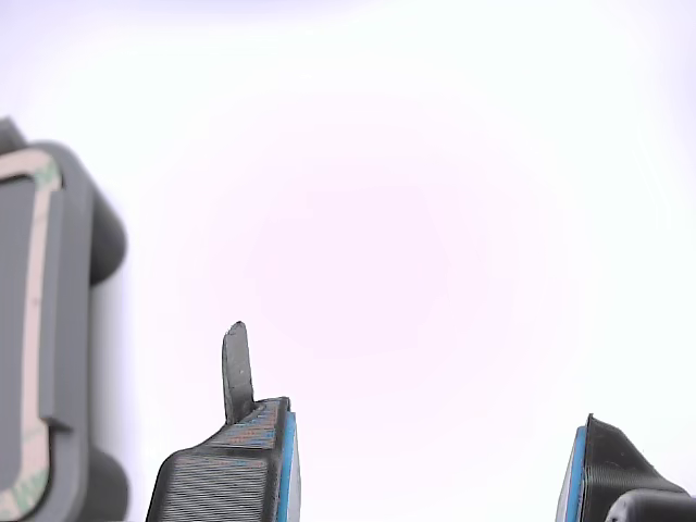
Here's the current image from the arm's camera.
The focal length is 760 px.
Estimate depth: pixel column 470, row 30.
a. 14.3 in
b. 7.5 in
a
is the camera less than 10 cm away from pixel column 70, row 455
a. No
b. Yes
a
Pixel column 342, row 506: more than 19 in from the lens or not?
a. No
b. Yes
a
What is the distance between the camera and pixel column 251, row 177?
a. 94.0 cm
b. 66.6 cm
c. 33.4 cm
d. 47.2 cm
c
